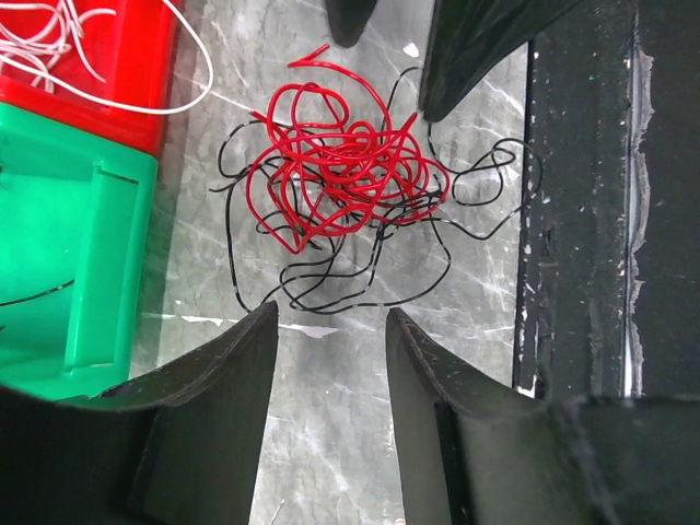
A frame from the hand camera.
**Going by the picture, should the red tray @ (x=127, y=46) be shifted right or left to make it less off-centre?**
Right.

**Suppose the image is mirrored across its horizontal midline. Is the adjoining green tray @ (x=77, y=190) then left or right of centre?**
Left.

